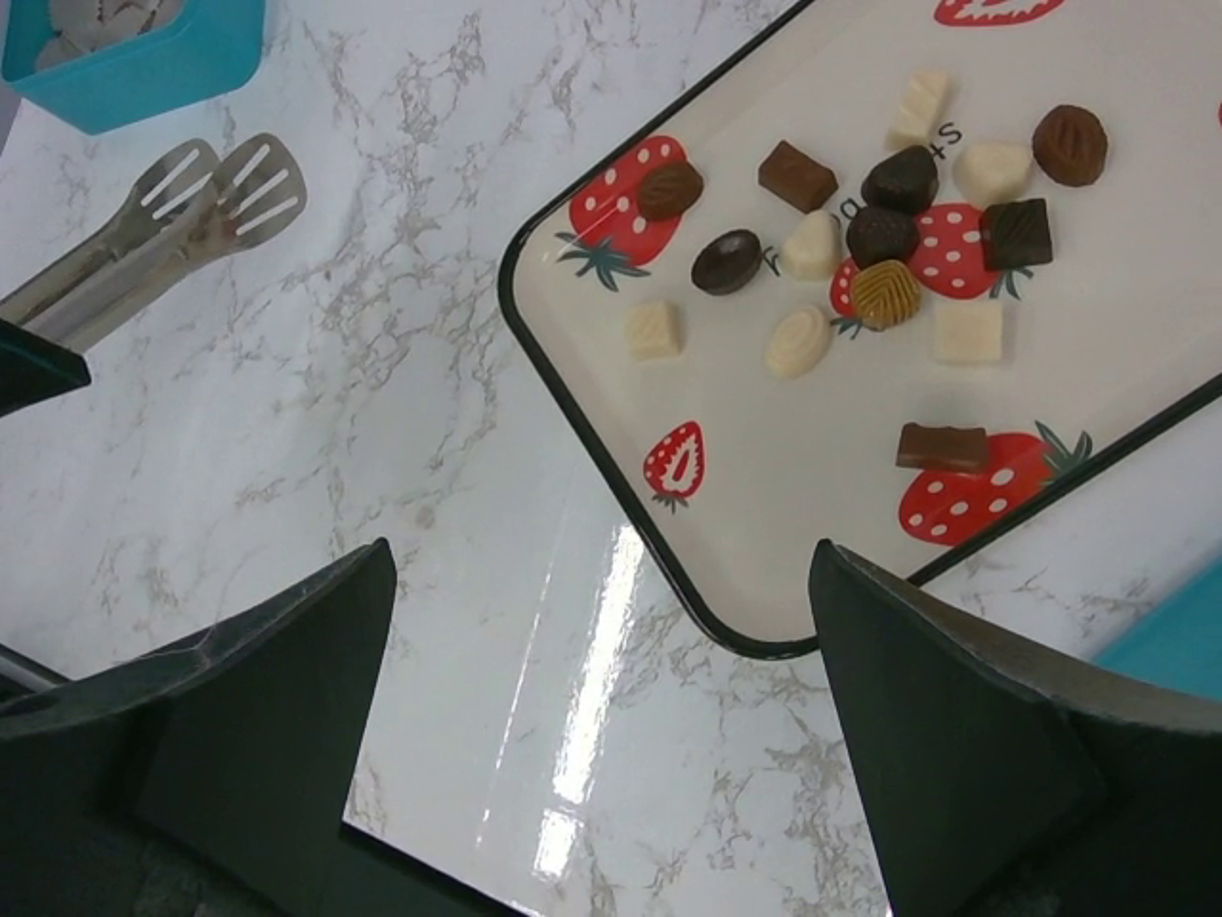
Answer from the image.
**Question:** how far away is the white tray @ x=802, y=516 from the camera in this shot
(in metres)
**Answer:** 0.342 m

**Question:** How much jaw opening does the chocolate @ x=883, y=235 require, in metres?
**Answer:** 0.031 m

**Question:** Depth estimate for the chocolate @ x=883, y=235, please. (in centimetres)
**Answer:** 33.8 cm

